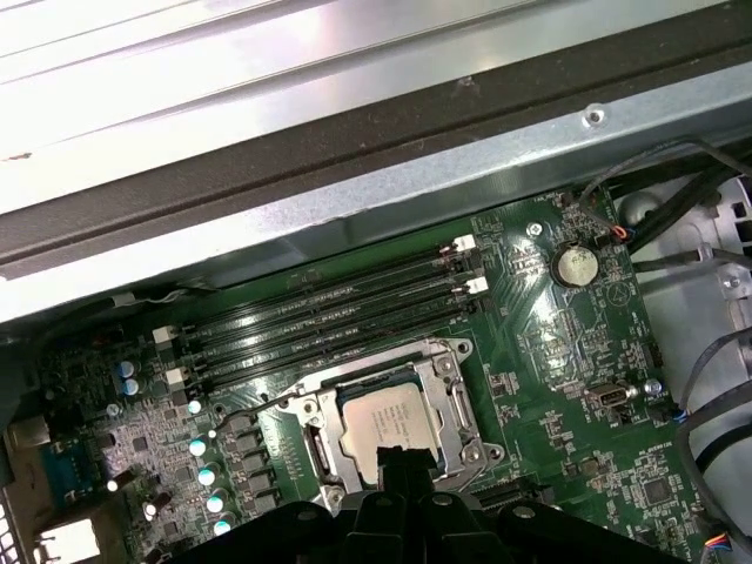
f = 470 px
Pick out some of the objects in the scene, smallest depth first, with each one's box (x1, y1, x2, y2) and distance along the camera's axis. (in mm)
black cable: [674, 381, 752, 556]; 185 mm
black cable: [578, 137, 752, 230]; 212 mm
silver CPU processor: [278, 338, 503, 510]; 225 mm
green motherboard: [40, 192, 703, 562]; 235 mm
black cable: [696, 423, 752, 474]; 240 mm
black cable: [627, 167, 738, 254]; 244 mm
black cable: [632, 249, 752, 273]; 251 mm

